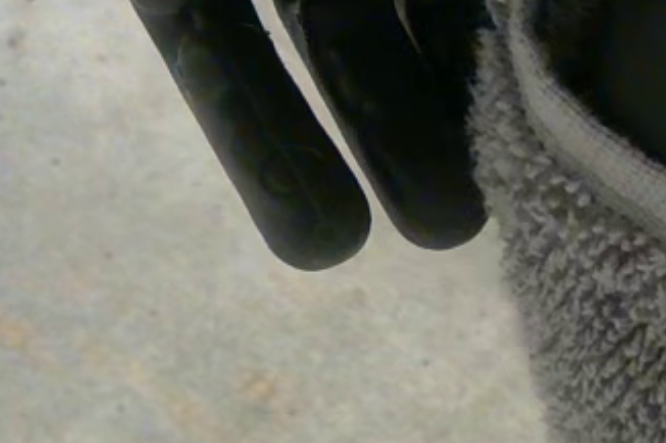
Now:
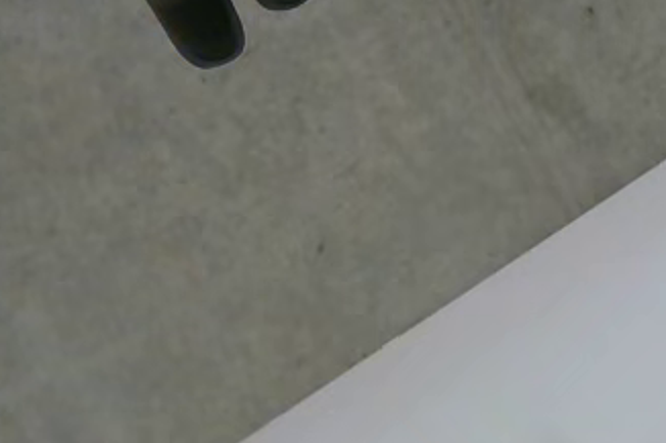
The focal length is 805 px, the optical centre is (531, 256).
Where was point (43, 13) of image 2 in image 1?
out of view
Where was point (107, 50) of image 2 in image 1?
out of view
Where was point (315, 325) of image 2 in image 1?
out of view
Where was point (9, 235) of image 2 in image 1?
out of view
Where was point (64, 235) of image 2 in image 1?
out of view
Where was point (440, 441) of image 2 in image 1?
out of view
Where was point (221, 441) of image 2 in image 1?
out of view
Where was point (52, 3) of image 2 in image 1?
out of view
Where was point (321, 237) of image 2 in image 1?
out of view
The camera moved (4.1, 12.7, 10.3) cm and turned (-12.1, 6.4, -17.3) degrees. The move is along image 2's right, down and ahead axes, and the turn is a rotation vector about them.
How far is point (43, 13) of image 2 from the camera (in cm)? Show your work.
Match in image 1: out of view, so can't triangulate
Estimated depth ≈ 57.8 cm
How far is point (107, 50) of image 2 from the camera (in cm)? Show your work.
Match in image 1: out of view, so can't triangulate
Estimated depth ≈ 59.5 cm
